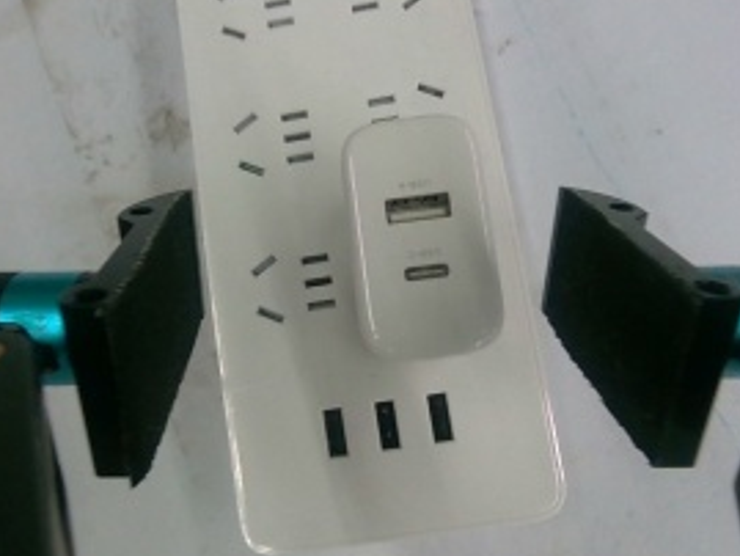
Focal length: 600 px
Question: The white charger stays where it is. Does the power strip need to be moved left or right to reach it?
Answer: right

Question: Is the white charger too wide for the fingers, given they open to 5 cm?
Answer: no

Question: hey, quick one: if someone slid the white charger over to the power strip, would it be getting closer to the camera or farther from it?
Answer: farther

